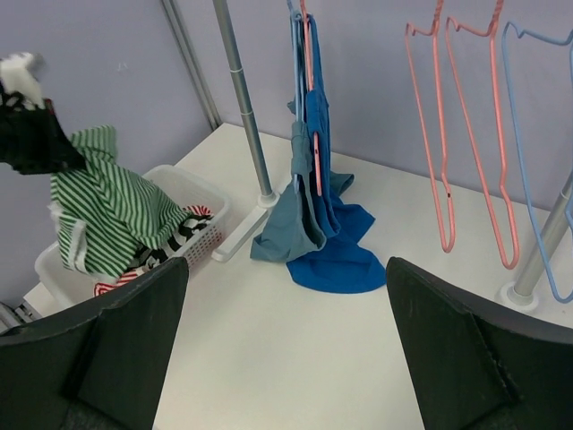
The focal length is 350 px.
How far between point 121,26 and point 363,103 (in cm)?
57.8

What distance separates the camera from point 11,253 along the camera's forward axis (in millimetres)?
771

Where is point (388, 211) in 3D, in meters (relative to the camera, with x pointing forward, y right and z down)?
(0.756, 0.211, -0.015)

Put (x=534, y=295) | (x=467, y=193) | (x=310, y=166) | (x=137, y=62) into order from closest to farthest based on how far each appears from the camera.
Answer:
1. (x=310, y=166)
2. (x=534, y=295)
3. (x=467, y=193)
4. (x=137, y=62)

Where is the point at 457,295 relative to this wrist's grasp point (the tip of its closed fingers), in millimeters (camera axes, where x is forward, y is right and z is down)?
(-51, 49, 2)

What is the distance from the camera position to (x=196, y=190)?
2.546ft

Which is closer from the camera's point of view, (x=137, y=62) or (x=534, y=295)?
(x=534, y=295)

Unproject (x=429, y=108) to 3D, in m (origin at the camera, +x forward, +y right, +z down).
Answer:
(0.685, 0.274, -0.216)

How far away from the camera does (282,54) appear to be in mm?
791

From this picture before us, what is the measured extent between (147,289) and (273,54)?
80.4cm

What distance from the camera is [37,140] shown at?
455mm

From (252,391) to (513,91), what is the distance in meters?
0.646

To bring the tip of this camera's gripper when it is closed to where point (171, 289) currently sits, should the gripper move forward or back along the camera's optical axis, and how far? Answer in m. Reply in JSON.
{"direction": "back", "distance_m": 0.020}

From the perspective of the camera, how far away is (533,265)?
1.623 ft

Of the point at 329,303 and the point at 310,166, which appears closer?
the point at 310,166

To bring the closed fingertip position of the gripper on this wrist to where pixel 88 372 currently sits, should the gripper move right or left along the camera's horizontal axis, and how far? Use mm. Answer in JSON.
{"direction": "left", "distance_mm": 43}

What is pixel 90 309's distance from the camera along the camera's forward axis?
8.9cm

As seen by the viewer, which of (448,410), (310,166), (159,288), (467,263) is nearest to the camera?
(448,410)

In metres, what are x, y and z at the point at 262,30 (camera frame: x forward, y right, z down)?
(0.776, -0.061, -0.419)

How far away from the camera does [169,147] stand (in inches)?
40.24

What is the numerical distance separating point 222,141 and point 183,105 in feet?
0.487

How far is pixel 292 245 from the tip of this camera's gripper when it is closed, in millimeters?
472

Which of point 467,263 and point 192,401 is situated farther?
point 467,263

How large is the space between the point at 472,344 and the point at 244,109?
1.960ft

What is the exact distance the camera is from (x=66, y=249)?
21.41 inches

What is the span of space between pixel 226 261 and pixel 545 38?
2.144 ft

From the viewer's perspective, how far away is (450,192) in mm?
761
